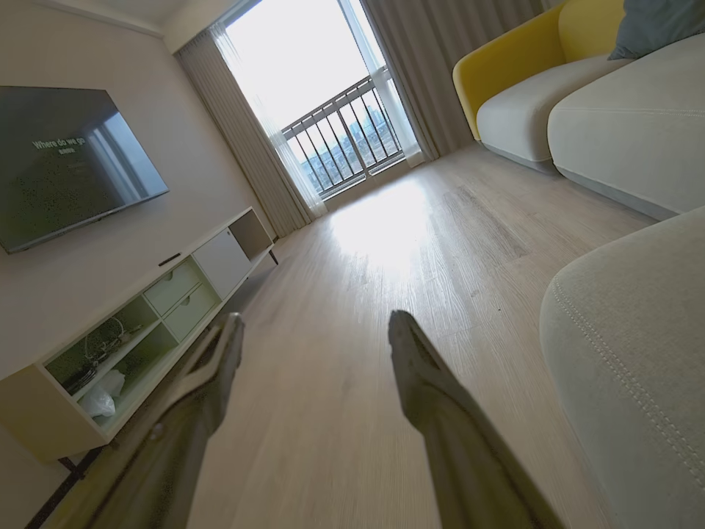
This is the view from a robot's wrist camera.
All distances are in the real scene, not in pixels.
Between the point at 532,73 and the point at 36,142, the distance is 9.1 feet.
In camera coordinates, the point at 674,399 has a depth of 0.9 feet.
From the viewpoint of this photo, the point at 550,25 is 7.3 feet away.
